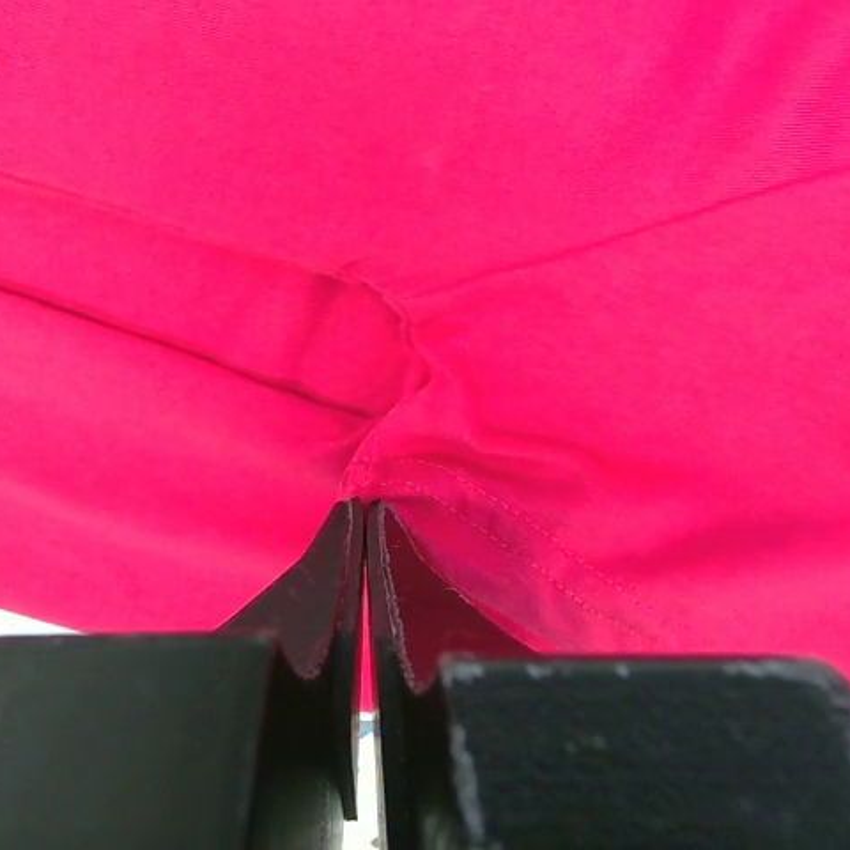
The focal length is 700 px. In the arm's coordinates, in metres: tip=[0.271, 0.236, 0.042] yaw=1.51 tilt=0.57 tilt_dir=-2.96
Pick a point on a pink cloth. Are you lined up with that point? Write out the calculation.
Pink cloth: pixel (158, 275)
Going straight down, the gripper lands at: (377, 488)
Gap right in the picture ≈ -0.055 m
Gap up in the picture ≈ 0.048 m
Picture right, in the arm's axes = (cos(yaw), sin(yaw)) = (cos(1.51), sin(1.51)) = (0.061, 0.998)
Picture up, in the arm's axes = (-sin(yaw), cos(yaw)) = (-0.998, 0.061)
Move = gap right × picture right + gap up × picture up = -0.055 × (0.061, 0.998) + 0.048 × (-0.998, 0.061) = (-0.051, -0.052) m
New position = tip + move = (0.271, 0.236) + (-0.051, -0.052) = (0.220, 0.184) m
Length of the move = √((-0.051)² + (-0.052)²) = 0.073 m
Lined up (within 0.02 m)? 0.073 ≥ 0.02, so no
